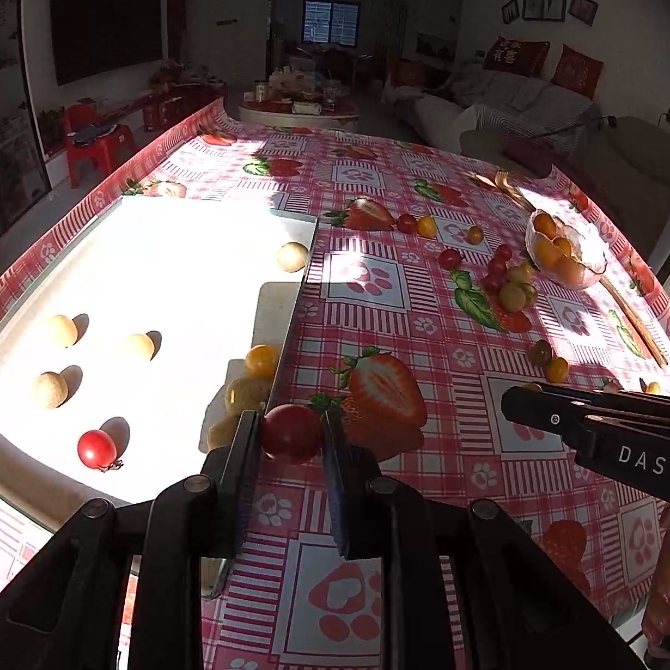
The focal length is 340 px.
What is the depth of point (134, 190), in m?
0.350
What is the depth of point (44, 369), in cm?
19.2
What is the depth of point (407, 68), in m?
2.641
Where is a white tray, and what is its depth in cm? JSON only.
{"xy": [16, 338], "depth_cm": 19.3}
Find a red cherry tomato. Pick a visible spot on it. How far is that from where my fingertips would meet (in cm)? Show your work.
Where the fingertips would meet: at (290, 422), depth: about 13.1 cm
Red cherry tomato: at (292, 433), depth: about 11.0 cm
Ahead = object depth - fingertip depth = 11.0 - 13.1 = -2.1 cm
Right of the fingertips: about 0.1 cm
Down from the fingertips: about -0.1 cm
Distance = sqrt(ahead^2 + right^2 + down^2) = sqrt((-2.1)^2 + 0.1^2 + (-0.1)^2) = 2.1 cm
